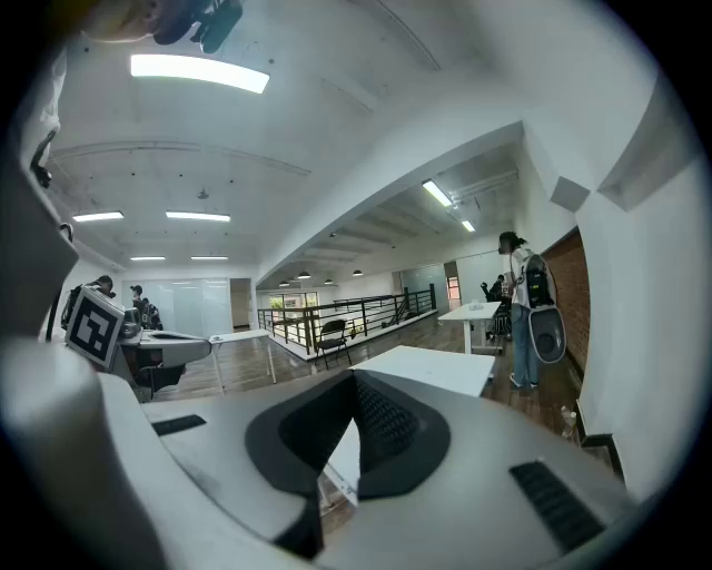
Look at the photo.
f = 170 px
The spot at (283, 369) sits 2.19 metres from the camera.
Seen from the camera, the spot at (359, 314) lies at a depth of 3.41 metres.
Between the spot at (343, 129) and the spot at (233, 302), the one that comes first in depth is the spot at (343, 129).
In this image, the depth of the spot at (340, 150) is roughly 1.69 metres.
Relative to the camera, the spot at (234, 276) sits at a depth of 3.92 metres.
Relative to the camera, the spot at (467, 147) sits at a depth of 0.80 metres.
